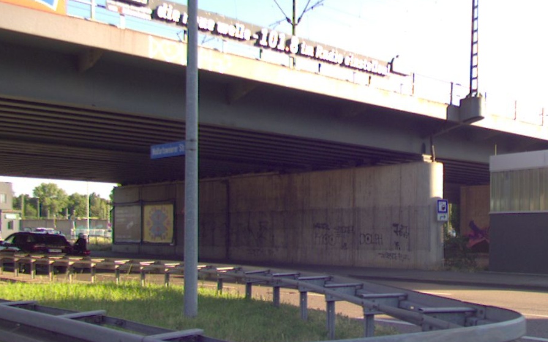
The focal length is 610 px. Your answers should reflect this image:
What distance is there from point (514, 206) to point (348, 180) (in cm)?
850

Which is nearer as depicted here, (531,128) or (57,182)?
(531,128)

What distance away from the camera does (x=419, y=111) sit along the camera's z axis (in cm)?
2445

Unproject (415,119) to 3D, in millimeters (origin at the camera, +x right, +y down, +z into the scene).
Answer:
(6247, -2210, 26705)

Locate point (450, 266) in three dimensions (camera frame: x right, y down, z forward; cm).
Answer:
(799, 419, 2675)

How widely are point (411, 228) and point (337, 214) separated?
458 centimetres

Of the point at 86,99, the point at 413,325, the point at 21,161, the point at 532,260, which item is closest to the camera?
the point at 413,325

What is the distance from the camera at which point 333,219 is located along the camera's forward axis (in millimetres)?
30340

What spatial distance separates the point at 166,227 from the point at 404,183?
19.0 m

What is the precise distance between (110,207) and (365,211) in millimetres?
23693

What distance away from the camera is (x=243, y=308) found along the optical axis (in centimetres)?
932

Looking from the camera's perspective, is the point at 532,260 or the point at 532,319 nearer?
the point at 532,319

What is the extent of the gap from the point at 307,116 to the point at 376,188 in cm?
639

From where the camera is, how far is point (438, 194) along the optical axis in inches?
1045

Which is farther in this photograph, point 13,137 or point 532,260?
point 13,137

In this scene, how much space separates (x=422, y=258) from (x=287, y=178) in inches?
372

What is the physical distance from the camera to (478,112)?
83.8 feet

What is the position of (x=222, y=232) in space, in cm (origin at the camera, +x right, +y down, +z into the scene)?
(-296, 357, 3674)

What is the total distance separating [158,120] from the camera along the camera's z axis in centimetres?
2157

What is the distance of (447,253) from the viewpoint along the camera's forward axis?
27341 millimetres

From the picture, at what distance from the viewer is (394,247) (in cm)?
2747

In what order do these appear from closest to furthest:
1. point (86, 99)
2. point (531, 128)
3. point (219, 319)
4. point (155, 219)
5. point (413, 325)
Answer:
point (219, 319) → point (413, 325) → point (86, 99) → point (531, 128) → point (155, 219)

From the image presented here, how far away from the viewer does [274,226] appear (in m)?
33.6
